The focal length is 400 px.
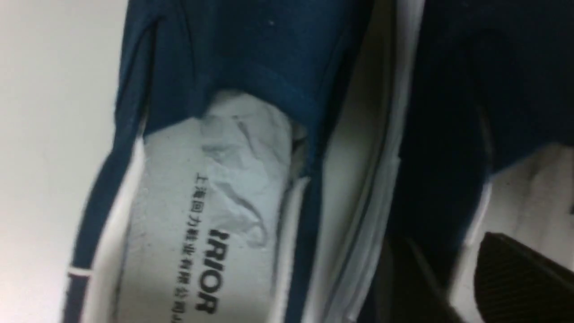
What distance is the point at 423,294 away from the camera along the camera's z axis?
8.8cm

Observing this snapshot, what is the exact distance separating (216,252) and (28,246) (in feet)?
0.297

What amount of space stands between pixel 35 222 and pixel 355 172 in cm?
14.7

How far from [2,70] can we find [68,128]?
0.039m

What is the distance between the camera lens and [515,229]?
18.6 cm

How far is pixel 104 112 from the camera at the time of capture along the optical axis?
0.185 m

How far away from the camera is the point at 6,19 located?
0.181 m

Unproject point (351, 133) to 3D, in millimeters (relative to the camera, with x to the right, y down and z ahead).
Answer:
(28, -14, 177)

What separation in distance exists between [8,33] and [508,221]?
240 millimetres

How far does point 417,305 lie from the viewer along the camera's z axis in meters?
0.085

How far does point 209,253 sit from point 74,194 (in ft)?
0.233

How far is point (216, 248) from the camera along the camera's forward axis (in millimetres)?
167

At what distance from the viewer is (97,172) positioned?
18.5 centimetres

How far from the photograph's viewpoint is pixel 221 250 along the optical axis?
0.167m

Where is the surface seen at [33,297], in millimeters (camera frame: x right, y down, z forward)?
(-117, 60, 187)

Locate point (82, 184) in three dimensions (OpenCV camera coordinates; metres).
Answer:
(-0.094, 0.008, 0.185)

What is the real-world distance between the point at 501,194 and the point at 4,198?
22.4cm

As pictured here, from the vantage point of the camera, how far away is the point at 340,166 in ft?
0.591
